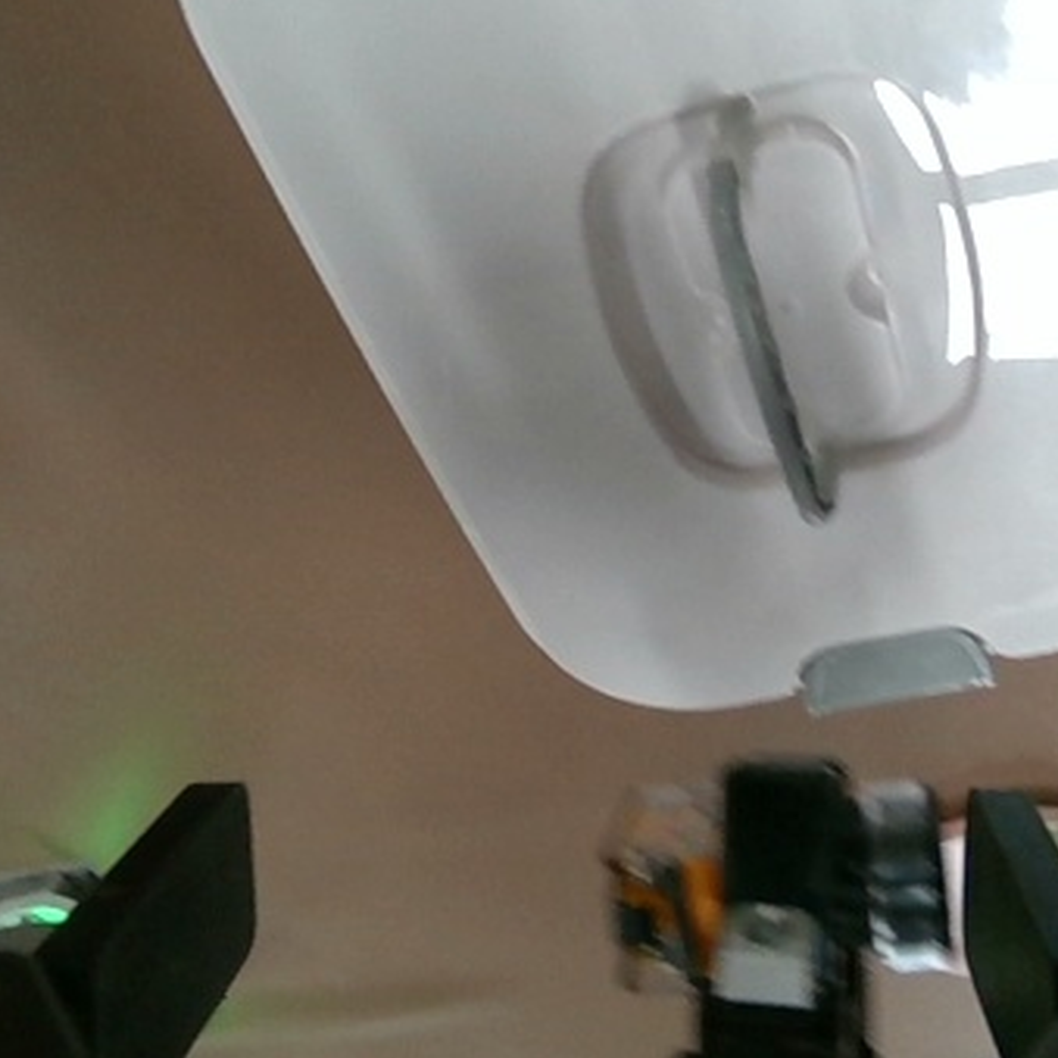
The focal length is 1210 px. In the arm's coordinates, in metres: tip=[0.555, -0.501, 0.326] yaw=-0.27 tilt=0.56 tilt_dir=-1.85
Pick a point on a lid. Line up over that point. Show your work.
Lid: at (747, 110)
Where the gripper would land: (644, 212)
Gap right in the image ≈ 0.026 m
Gap up in the image ≈ 0.028 m
Image right, in the arm's axes = (cos(yaw), sin(yaw)) = (cos(-0.27), sin(-0.27)) = (0.964, -0.267)
Image up, in the arm's axes = (-sin(yaw), cos(yaw)) = (0.267, 0.964)
Move = gap right × image right + gap up × image up = 0.026 × (0.964, -0.267) + 0.028 × (0.267, 0.964) = (0.033, 0.020) m
Goal = tip + move = (0.555, -0.501) + (0.033, 0.020) = (0.588, -0.481) m
Distance to move = √(0.033² + 0.020²) = 0.039 m
Lined up to begin with (within 0.02 m)? 0.039 ≥ 0.02, so no
